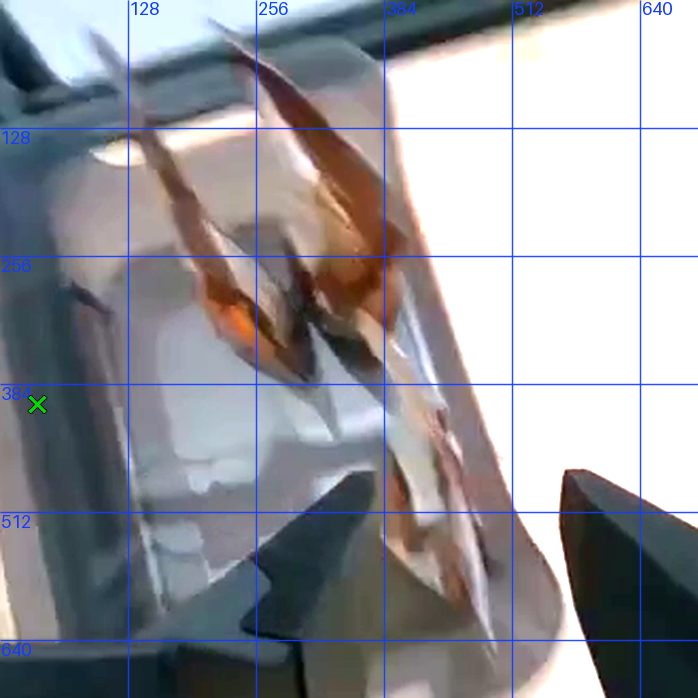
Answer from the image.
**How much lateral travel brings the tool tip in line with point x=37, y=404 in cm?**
left: 14.4 centimetres

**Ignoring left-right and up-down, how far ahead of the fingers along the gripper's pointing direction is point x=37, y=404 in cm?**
~13.8 centimetres

